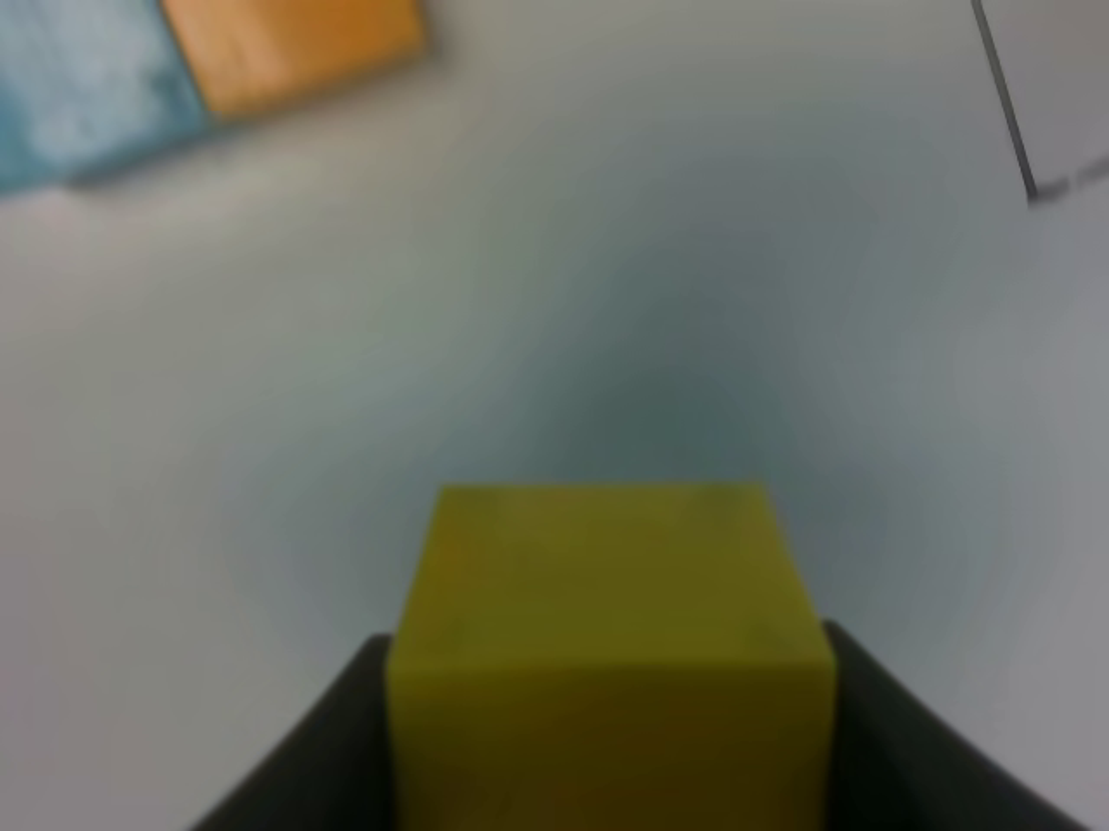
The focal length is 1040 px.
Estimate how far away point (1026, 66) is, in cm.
24.4
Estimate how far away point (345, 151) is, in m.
0.221
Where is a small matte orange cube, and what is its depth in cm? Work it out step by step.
Pixel: (260, 56)
Endpoints: (188, 58), (402, 58)
Size in the image = 402 - 188 = 214 px
Physical size ≈ 3.7 cm
Distance = focal length * physical size / size in the image = 1040 * 3.7 / 214 = 18.0 cm
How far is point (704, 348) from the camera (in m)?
0.245
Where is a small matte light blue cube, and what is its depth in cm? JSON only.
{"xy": [97, 90], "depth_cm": 18.3}
